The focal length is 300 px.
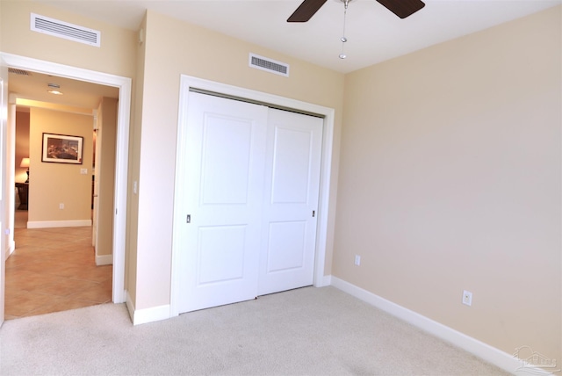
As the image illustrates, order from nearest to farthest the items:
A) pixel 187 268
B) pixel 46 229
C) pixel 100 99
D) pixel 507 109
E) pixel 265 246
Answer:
1. pixel 507 109
2. pixel 187 268
3. pixel 265 246
4. pixel 100 99
5. pixel 46 229

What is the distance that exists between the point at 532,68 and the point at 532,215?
1.05m

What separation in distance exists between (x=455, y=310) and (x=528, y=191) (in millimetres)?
1123

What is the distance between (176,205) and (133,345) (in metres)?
1.12

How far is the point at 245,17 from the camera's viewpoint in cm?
246

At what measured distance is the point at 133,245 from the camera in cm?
264

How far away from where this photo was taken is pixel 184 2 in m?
2.28

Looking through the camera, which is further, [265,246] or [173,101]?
[265,246]

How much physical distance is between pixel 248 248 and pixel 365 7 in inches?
92.7

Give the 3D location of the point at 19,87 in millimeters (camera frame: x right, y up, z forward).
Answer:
(-3429, 1320, 3953)

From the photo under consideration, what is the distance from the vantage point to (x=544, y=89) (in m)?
2.10

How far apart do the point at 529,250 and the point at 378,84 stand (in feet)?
6.69

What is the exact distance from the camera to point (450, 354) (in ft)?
7.74

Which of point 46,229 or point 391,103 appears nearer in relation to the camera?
point 391,103

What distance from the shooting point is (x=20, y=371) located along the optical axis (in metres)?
1.88

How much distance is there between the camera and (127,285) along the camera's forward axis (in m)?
2.88

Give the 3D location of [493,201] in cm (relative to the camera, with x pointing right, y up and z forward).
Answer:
(164, -11, 233)

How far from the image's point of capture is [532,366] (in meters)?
2.09

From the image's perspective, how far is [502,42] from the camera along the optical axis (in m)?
2.30

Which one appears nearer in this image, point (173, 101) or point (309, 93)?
point (173, 101)

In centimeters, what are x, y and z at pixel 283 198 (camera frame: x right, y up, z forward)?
(2, -12, 337)

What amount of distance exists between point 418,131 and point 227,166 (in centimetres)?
185

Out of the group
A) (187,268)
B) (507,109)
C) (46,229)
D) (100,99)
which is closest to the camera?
(507,109)
